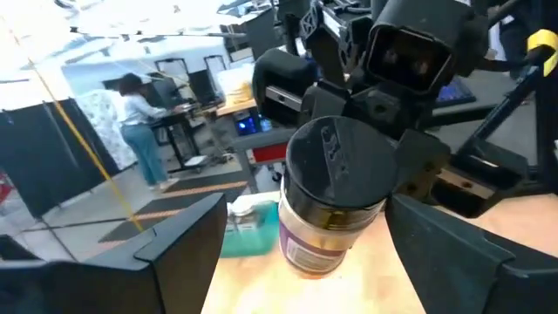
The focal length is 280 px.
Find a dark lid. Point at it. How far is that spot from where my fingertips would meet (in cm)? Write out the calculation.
Where the fingertips would meet: at (307, 209), depth ≈ 11.0 cm
Dark lid: at (342, 167), depth ≈ 10.4 cm
Forward = object depth - fingertip depth = 10.4 - 11.0 = -0.6 cm
Right of the fingertips ≈ 1.2 cm
Down from the fingertips ≈ -1.6 cm
Straight-line distance = sqrt(forward^2 + right^2 + down^2) = sqrt((-0.6)^2 + 1.2^2 + (-1.6)^2) = 2.1 cm
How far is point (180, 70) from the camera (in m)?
4.936
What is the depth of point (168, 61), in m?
4.852
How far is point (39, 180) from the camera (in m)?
4.328
